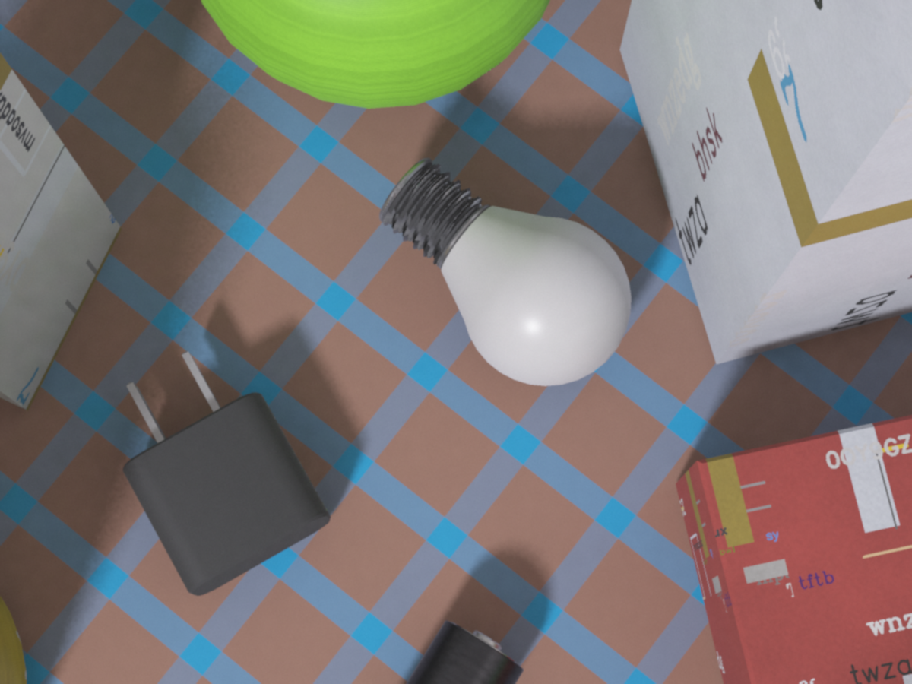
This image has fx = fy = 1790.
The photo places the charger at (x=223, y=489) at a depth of 35.0 cm.
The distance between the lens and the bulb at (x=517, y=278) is 34.4 cm.
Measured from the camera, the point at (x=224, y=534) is 34.9 cm away.
